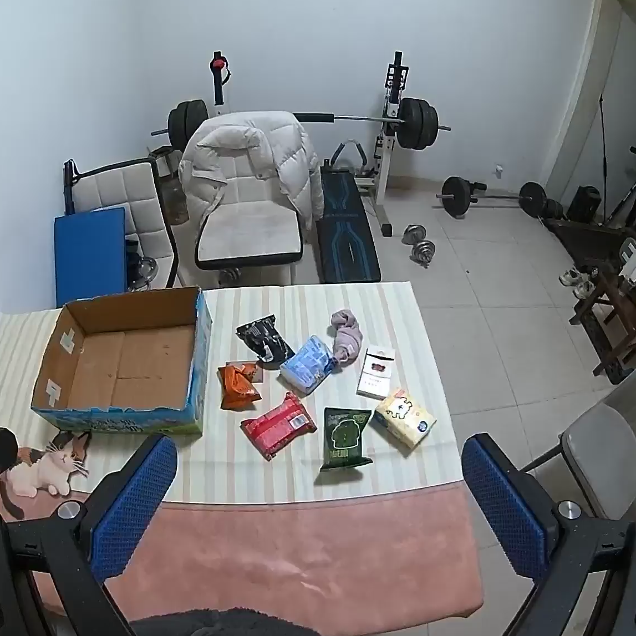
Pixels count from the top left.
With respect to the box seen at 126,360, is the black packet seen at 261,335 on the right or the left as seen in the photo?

right

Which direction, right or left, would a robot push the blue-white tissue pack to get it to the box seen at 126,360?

left

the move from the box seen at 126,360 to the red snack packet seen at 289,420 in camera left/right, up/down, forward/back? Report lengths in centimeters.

right 34.7, then down 9.1, then back 6.7

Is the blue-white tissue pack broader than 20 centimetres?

No.

